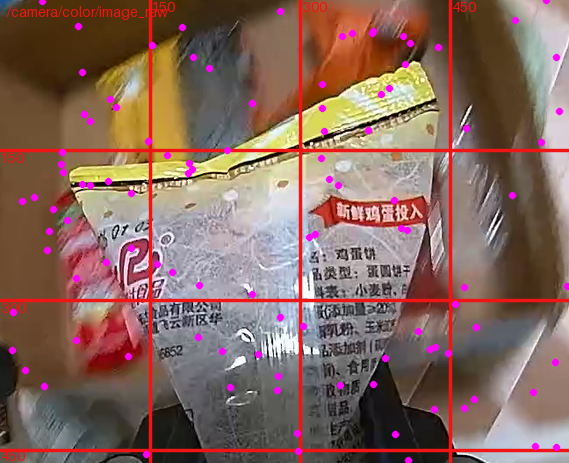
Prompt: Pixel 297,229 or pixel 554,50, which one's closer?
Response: pixel 297,229

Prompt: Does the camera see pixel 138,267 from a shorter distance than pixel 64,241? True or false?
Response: true

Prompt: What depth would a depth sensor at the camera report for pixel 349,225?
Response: about 106 mm

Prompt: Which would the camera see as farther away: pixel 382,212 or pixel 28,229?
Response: pixel 28,229

